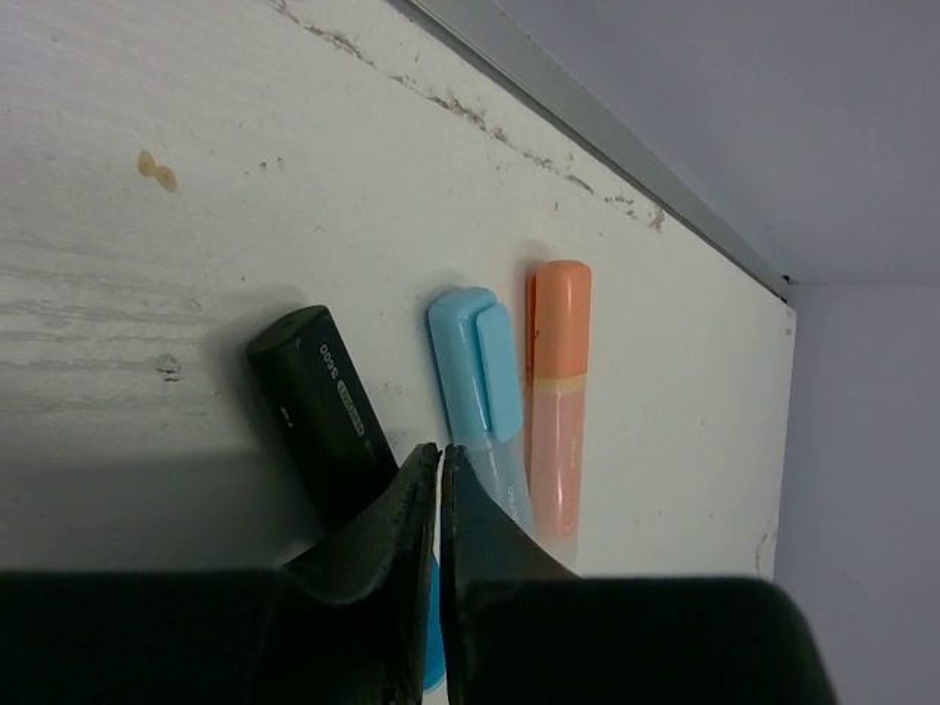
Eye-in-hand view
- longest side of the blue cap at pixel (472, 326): 0.043 m
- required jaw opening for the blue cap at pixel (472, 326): 0.023 m
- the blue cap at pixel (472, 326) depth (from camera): 0.158 m
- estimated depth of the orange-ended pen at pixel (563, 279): 0.193 m
